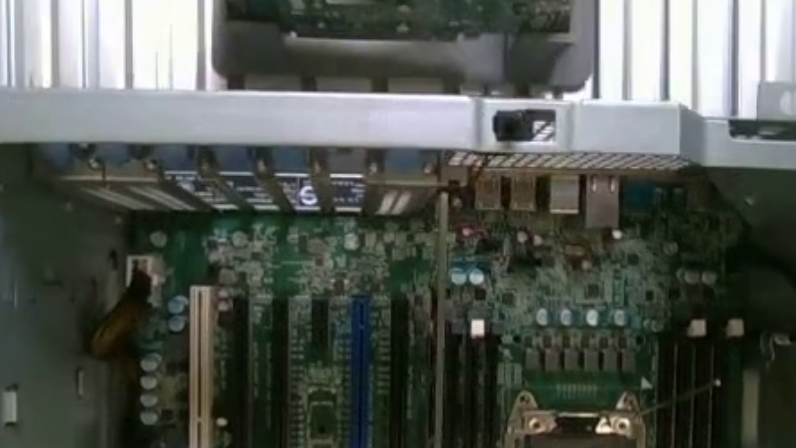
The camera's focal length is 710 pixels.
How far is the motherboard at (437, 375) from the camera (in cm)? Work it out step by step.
Actual size ~ 28.3 cm
Edges: (132, 406), (664, 353)
Apparent size = sqrt((664 - 132)**2 + (406 - 353)**2) = 535 px
Depth = focal length * actual size / apparent size = 710 * 28.3 / 535 = 37.6 cm
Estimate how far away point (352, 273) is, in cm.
37.1
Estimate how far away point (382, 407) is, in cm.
37.4
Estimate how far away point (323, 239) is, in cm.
37.0
